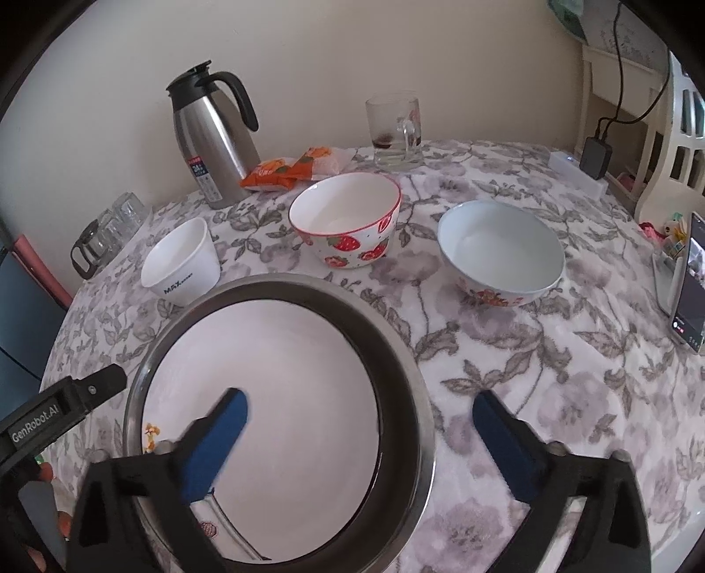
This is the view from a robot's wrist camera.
Distance from camera to the spot at pixel (391, 149): does it exceed 15 centimeters?
=> Yes.
Guess how far the spot at pixel (404, 487) is from the lens. Tell me briefly.
=> 11.0 centimeters or so.
How much distance lies between the spot at pixel (409, 330) and the spot at pixel (404, 487), point to point? Tell me briefly.
=> Straight line: 13.7 centimeters.
How far does the spot at pixel (384, 217) lie from the point of view of this shot? Tell me briefly.
=> Maybe 22.3 centimeters.
I need to know: is the spot at pixel (409, 330) nearer the camera than the spot at pixel (436, 411) is?
=> No.
